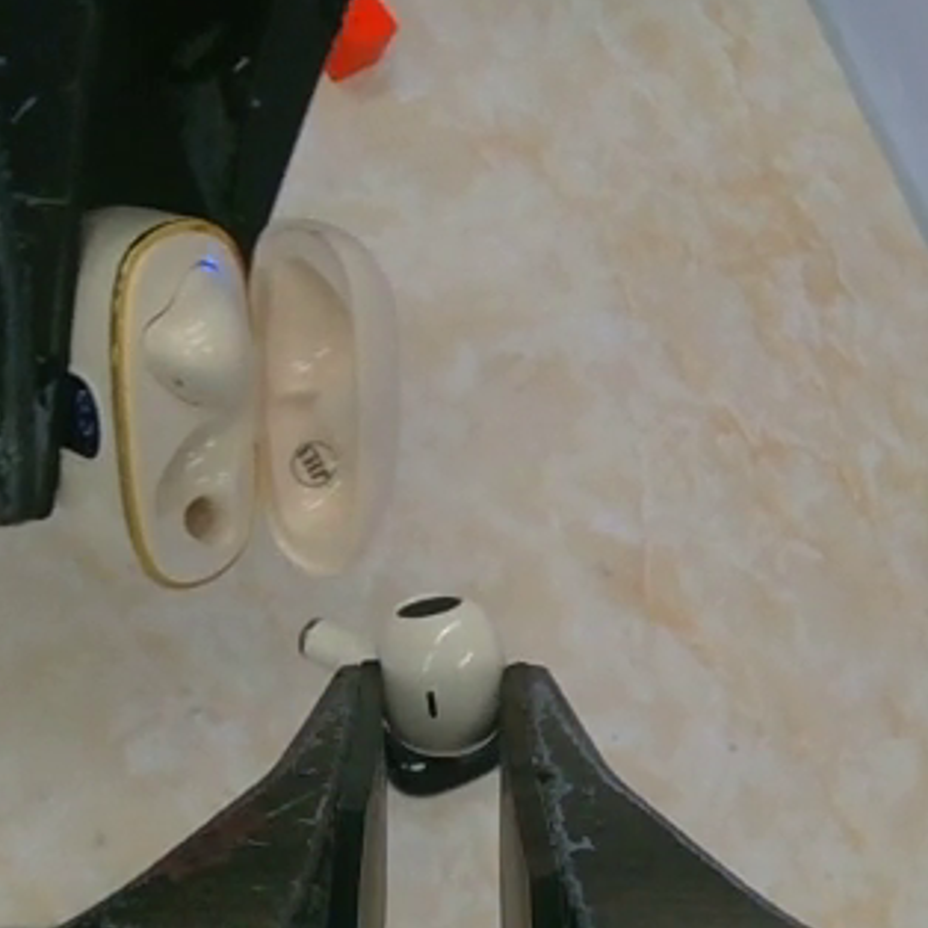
### Checking: how far is the cream-white charging case near (229, 359) from my camera right now?
17.0 cm

### How wide does the hand have to open to take the cream-white charging case near (229, 359)?
4.2 cm

